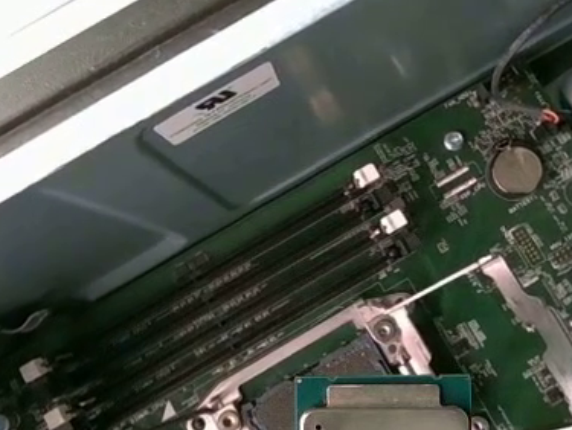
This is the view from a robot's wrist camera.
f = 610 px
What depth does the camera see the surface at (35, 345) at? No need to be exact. 10 in
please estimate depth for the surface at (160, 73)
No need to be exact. 4 in
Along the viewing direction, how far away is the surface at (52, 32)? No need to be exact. 12 in
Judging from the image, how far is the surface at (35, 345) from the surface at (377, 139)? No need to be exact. 6 in
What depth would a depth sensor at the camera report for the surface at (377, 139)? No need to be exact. 10 in
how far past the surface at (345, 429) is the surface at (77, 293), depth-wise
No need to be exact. 4 in
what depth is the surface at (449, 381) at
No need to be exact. 6 in
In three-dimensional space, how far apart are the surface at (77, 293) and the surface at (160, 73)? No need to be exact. 7 in
